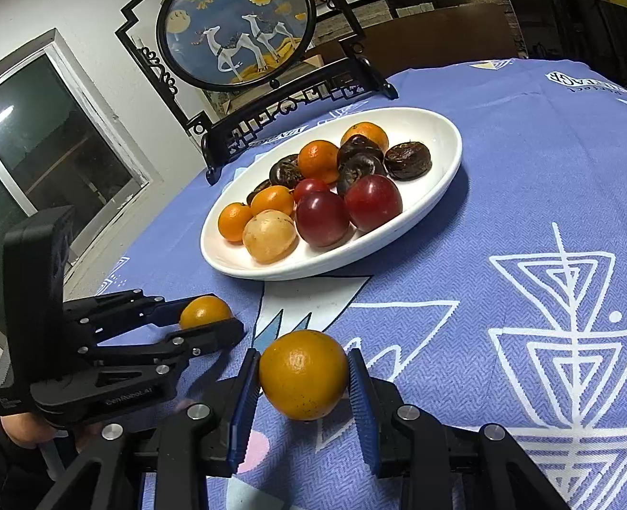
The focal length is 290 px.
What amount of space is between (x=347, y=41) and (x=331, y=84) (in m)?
0.098

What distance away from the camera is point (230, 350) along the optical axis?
19.2 centimetres

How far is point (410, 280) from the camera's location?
0.168 m

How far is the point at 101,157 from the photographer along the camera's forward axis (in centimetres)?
113.6

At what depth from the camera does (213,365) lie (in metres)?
0.187

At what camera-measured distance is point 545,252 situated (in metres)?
0.133

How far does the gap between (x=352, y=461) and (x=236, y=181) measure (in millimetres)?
315

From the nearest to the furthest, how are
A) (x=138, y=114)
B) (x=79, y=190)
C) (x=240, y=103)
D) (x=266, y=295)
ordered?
(x=266, y=295), (x=79, y=190), (x=138, y=114), (x=240, y=103)

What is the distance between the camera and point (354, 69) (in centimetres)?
49.3

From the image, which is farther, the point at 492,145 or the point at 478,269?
the point at 492,145

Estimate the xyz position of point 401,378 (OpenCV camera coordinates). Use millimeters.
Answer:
(42, 58, 126)

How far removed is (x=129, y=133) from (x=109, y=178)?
0.799ft

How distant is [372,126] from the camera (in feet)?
0.841

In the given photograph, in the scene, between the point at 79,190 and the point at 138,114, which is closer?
the point at 79,190

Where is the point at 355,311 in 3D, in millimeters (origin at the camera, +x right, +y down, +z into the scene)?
(25, 33, 171)

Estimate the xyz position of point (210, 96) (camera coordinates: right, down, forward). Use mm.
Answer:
(-586, -939, 1462)

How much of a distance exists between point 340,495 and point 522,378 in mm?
94

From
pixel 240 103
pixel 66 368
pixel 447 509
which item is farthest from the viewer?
pixel 240 103

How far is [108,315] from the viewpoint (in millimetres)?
170

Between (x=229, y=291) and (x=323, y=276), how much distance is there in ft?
0.293

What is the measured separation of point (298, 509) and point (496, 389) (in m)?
0.103

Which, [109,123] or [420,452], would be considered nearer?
[420,452]

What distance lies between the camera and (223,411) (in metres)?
0.076
